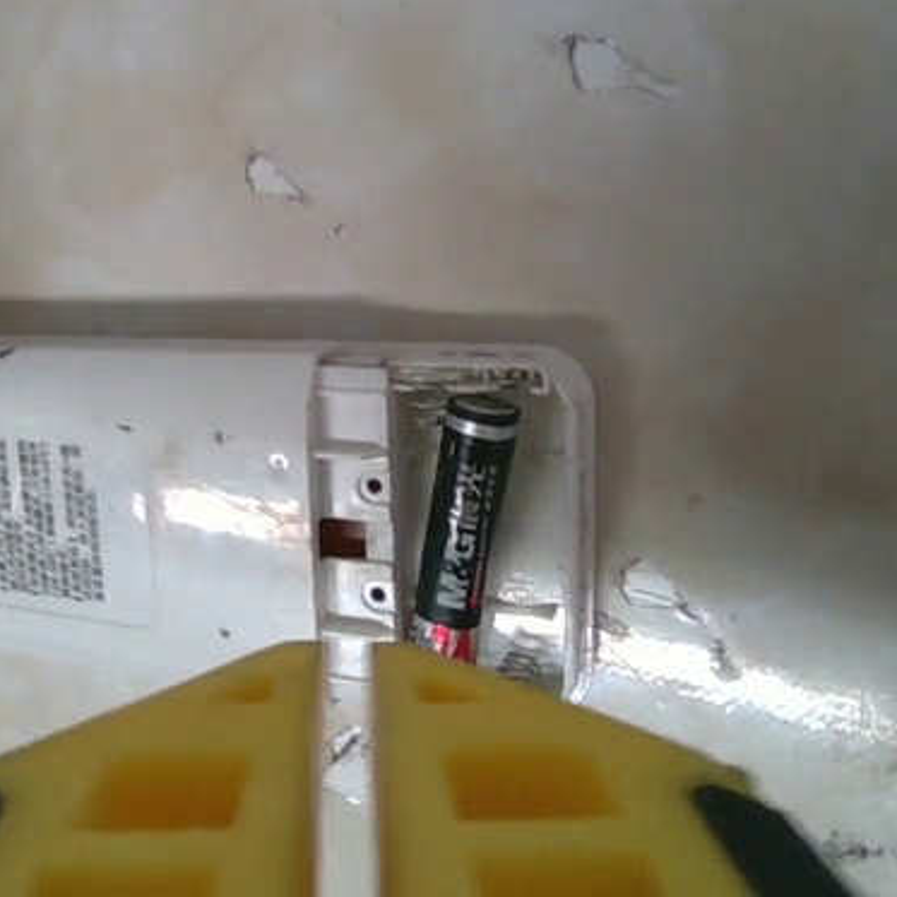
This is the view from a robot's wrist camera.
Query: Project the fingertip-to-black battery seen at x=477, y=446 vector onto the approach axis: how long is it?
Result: 3.7 centimeters
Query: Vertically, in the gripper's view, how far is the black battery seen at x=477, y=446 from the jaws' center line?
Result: Up by 0.4 centimeters
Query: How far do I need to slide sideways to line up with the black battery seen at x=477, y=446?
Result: Right by 1.7 centimeters
